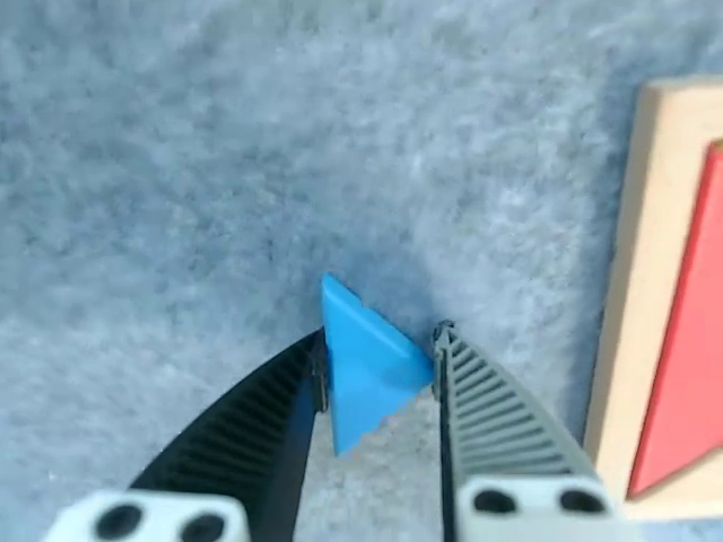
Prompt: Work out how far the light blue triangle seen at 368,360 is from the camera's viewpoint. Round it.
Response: 0.12m.

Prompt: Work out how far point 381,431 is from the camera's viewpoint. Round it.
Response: 0.14m.

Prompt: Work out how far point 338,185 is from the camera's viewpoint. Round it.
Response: 0.10m.

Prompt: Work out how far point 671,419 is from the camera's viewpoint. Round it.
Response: 0.12m.

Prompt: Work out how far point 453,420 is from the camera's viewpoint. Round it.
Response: 0.09m.

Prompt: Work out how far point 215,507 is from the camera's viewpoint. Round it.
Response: 0.07m.

